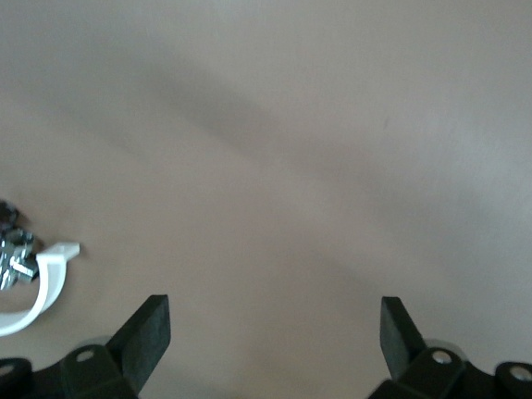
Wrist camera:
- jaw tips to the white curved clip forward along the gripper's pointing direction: 15.3 centimetres.
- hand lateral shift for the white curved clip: Left by 21.0 centimetres.
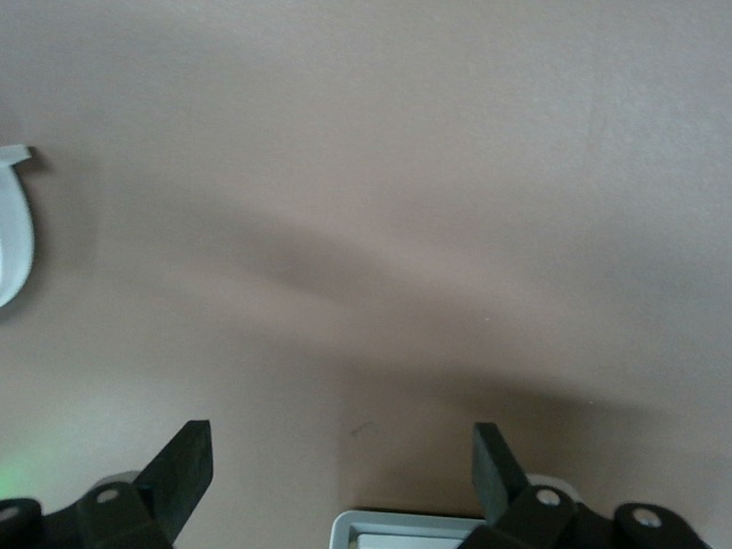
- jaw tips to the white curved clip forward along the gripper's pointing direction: 10.0 centimetres.
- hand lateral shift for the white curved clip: Left by 19.6 centimetres.
